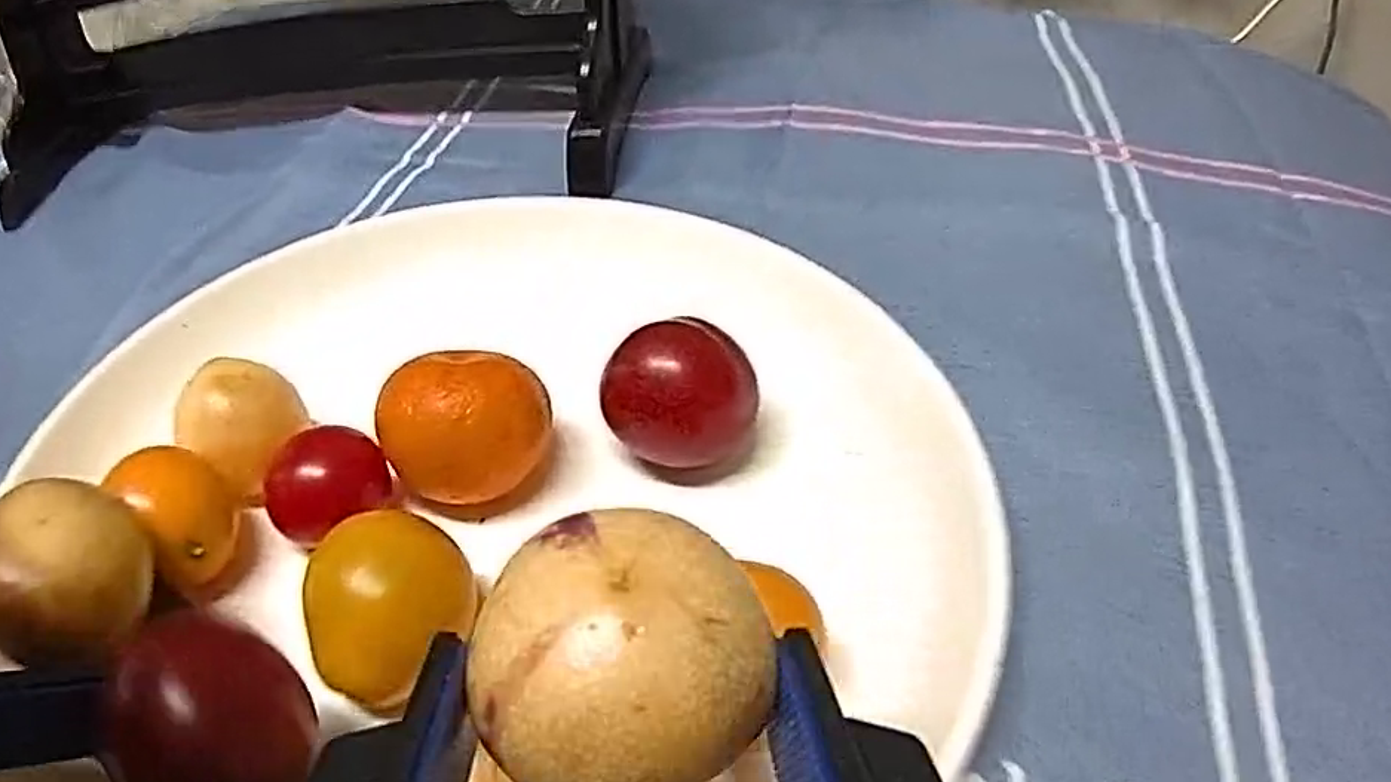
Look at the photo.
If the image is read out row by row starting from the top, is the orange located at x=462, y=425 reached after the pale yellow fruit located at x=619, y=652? No
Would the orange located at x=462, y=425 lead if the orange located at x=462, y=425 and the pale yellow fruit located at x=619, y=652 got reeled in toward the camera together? No
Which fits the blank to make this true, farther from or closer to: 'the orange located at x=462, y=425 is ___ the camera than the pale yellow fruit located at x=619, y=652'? Farther from
